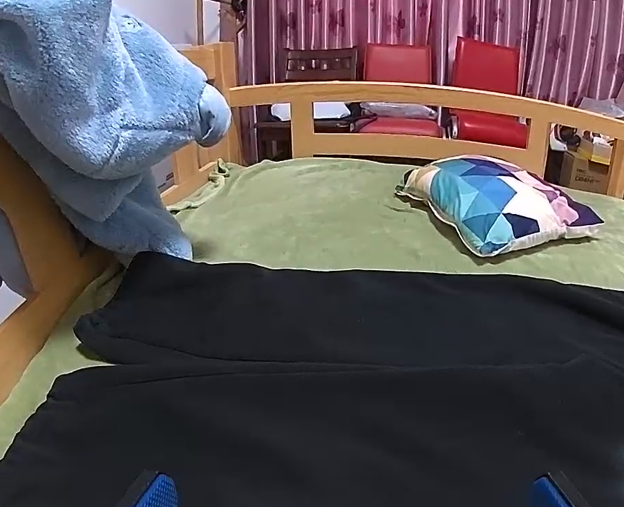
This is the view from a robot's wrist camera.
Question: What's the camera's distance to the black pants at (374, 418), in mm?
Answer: 370

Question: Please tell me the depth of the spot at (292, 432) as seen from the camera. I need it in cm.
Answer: 36.1

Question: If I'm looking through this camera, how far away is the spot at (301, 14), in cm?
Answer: 220.4

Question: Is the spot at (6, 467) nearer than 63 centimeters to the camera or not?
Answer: Yes.

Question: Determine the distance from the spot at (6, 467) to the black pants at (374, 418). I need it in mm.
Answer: 380

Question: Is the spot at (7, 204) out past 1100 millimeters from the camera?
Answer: No.

